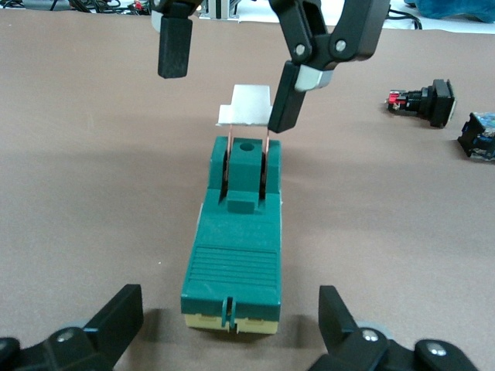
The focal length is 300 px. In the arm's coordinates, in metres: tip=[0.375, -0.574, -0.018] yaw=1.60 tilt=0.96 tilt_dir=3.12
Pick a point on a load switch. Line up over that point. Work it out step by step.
Load switch: pixel (236, 251)
Where the gripper would land: (231, 302)
Error right in the picture ≈ 0.002 m
Error up in the picture ≈ 0.004 m
Picture right, in the arm's axes = (cos(yaw), sin(yaw)) = (cos(1.60), sin(1.60)) = (-0.029, 1.000)
Picture up, in the arm's axes = (-sin(yaw), cos(yaw)) = (-1.000, -0.029)
Move = error right · picture right + error up · picture up = 0.002 · (-0.029, 1.000) + 0.004 · (-1.000, -0.029) = (-0.004, 0.002) m
New position = tip + move = (0.375, -0.574) + (-0.004, 0.002) = (0.371, -0.572) m
Distance to move = √((-0.004)² + 0.002²) = 0.004 m
Lined up before moving (within 0.02 m)? 0.004 < 0.02, so yes
